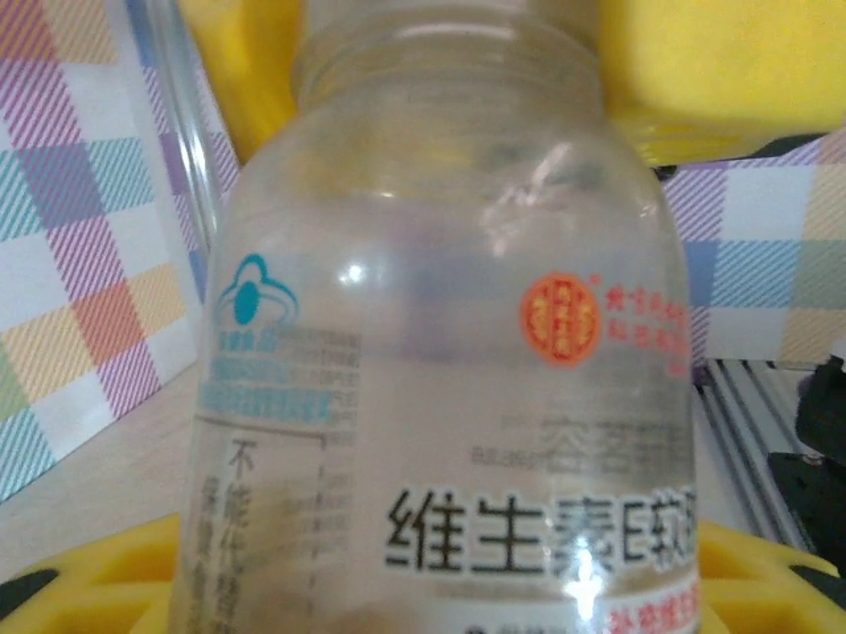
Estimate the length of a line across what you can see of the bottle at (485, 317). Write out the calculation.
True size ≈ 5.6 cm
Endpoints: (206, 317), (686, 317)
Size in the image = 686 - 206 = 480 px
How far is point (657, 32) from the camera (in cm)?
5.0
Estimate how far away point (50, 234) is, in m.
0.592
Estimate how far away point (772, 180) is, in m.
0.599
